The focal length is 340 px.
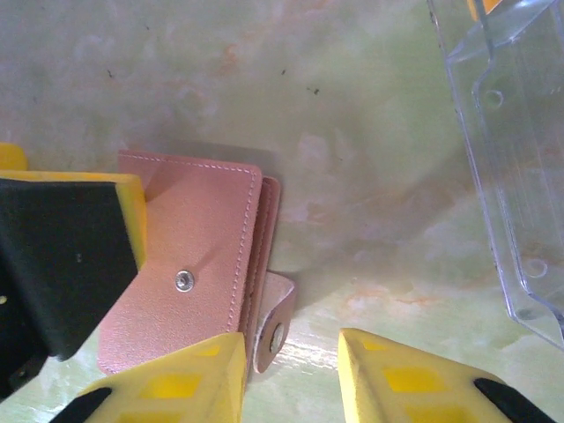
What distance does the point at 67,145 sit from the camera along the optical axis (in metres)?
0.183

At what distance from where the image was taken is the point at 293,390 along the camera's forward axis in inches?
6.02

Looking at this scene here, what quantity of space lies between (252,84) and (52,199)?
3.62 inches

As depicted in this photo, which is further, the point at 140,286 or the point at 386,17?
the point at 140,286

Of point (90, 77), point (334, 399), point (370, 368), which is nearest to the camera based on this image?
point (370, 368)

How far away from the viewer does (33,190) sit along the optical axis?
0.088m

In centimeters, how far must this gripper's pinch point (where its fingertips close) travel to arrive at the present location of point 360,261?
5.9

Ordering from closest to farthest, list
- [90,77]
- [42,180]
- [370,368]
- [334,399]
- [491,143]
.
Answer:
1. [370,368]
2. [42,180]
3. [491,143]
4. [334,399]
5. [90,77]

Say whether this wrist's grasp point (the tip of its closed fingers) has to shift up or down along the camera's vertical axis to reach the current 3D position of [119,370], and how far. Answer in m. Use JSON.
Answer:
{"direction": "down", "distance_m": 0.038}

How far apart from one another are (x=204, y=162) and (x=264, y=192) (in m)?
0.029

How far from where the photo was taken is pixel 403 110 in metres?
0.132

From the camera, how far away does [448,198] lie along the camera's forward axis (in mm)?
129

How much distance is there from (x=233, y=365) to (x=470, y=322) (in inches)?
3.83

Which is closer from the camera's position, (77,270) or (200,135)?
(77,270)

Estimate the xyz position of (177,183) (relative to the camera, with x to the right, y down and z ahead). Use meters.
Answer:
(-0.047, -0.012, 0.150)

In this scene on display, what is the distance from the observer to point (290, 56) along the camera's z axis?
5.68 inches

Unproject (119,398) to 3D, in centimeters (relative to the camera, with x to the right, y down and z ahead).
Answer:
(-3.0, 3.4, 6.1)

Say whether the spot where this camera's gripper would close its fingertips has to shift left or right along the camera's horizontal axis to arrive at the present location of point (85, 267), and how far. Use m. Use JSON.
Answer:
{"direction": "left", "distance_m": 0.064}

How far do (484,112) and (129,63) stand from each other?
16.0cm

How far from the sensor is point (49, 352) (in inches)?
4.20

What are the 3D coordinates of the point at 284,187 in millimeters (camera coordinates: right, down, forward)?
(0, -11, 149)

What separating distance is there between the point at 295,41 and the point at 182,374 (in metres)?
0.130

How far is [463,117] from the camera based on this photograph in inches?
4.96

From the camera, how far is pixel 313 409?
15.1 cm

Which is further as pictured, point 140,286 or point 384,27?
point 140,286

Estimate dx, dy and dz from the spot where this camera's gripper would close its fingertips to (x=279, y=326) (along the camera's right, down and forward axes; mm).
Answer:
(-4, 13, 54)

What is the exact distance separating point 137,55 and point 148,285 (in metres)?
0.111
